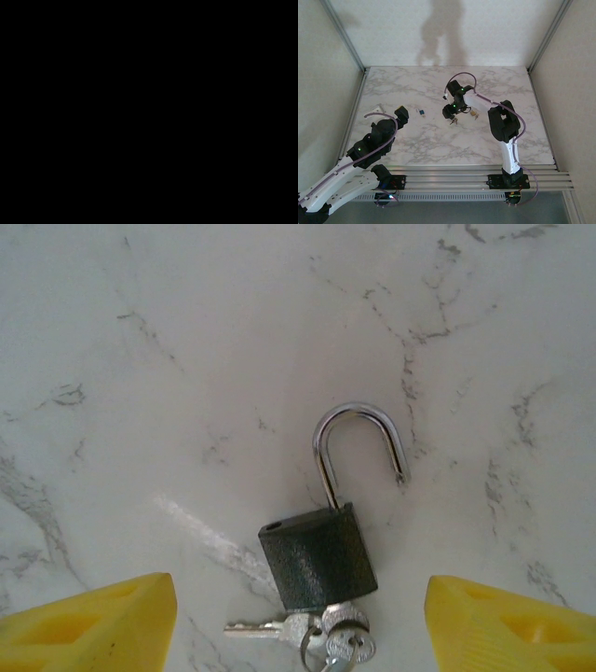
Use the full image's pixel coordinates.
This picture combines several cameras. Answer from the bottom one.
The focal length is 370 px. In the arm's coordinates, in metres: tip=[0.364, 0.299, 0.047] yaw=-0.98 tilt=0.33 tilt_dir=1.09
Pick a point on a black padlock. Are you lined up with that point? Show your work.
Black padlock: at (318, 557)
Spot straight below the gripper: (310, 559)
Gap right in the image ≈ 0.002 m
Gap up in the image ≈ 0.001 m
Image right, in the arm's axes = (cos(yaw), sin(yaw)) = (cos(-0.98), sin(-0.98)) = (0.557, -0.830)
Image up, in the arm's axes = (-sin(yaw), cos(yaw)) = (0.830, 0.557)
Move = gap right × image right + gap up × image up = 0.002 × (0.557, -0.830) + 0.001 × (0.830, 0.557) = (0.002, -0.001) m
Target = tip + move = (0.364, 0.299) + (0.002, -0.001) = (0.366, 0.298) m
Length of the move = √(0.002² + (-0.001)²) = 0.002 m
Lined up (within 0.02 m)? 0.002 < 0.02, so yes
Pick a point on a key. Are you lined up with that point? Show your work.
Key: at (253, 628)
Spot straight below the gripper: (310, 559)
Gap right in the image ≈ -0.023 m
Gap up in the image ≈ -0.035 m
Image right, in the arm's axes = (cos(yaw), sin(yaw)) = (cos(-0.98), sin(-0.98)) = (0.557, -0.830)
Image up, in the arm's axes = (-sin(yaw), cos(yaw)) = (0.830, 0.557)
Move = gap right × image right + gap up × image up = -0.023 × (0.557, -0.830) + (-0.035) × (0.830, 0.557) = (-0.042, 0.000) m
Target = tip + move = (0.364, 0.299) + (-0.042, 0.000) = (0.322, 0.299) m
Length of the move = √((-0.042)² + 0.000²) = 0.042 m
Lined up (within 0.02 m)? 0.042 ≥ 0.02, so no
